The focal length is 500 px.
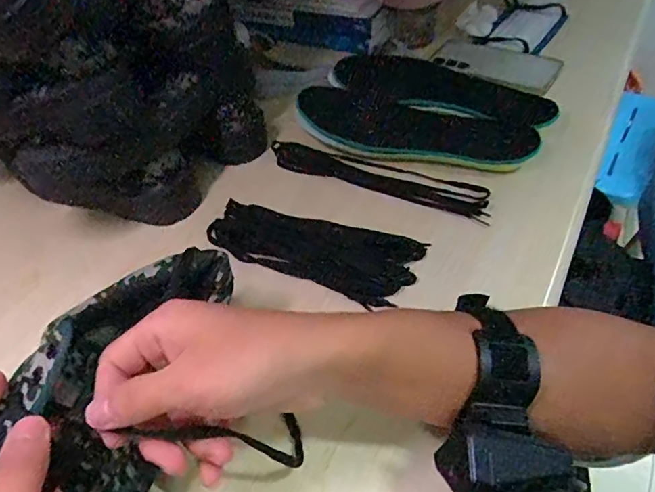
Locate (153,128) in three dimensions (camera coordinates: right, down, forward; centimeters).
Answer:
(-15.7, -10.6, 44.9)

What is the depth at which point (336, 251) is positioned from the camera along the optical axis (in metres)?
0.439

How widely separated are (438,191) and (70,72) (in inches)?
13.29

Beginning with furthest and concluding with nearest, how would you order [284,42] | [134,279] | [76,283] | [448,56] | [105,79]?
[284,42] → [448,56] → [76,283] → [105,79] → [134,279]

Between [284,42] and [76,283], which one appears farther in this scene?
[284,42]

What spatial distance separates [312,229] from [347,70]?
0.260m

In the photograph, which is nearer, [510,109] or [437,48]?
[510,109]

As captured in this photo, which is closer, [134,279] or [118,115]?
[134,279]

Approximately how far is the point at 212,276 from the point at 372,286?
0.143 metres

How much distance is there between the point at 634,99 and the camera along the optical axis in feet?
3.790

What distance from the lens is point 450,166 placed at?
507 millimetres

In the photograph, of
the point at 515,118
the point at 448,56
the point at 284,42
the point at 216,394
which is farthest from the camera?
the point at 284,42

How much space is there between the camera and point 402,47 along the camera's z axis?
0.689 metres

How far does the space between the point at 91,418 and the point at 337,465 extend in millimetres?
155

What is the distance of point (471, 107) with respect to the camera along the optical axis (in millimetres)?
531

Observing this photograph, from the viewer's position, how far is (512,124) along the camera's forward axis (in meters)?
0.521

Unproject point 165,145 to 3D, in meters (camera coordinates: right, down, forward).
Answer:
(-0.150, -0.093, 0.460)

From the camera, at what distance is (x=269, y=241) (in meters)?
0.453

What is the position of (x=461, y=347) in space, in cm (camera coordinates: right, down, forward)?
(7.5, 5.7, 27.6)

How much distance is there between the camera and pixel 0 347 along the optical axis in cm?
40.8

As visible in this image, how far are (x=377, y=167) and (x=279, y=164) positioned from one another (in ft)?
0.354

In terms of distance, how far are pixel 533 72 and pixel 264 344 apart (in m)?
0.565

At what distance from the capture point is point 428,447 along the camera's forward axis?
318mm
